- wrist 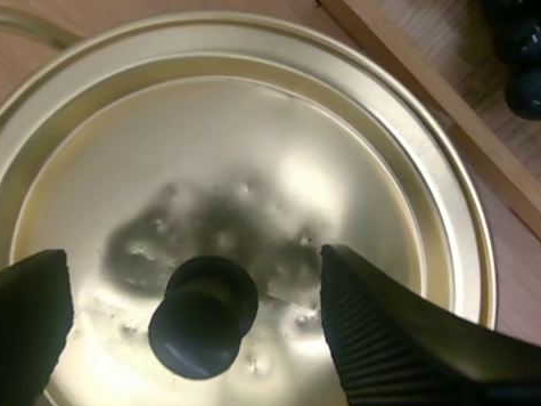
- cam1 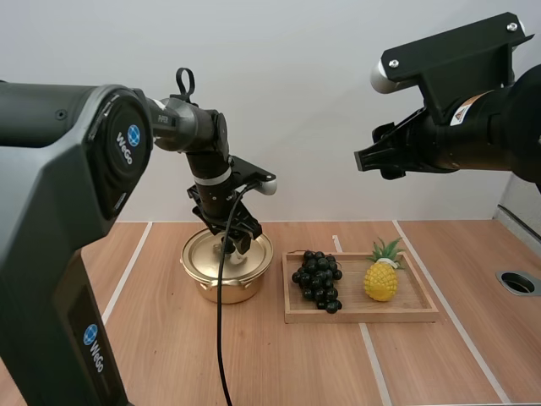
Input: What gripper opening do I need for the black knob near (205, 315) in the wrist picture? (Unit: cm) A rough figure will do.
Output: 2 cm
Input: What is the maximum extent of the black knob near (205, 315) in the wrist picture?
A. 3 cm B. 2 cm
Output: A
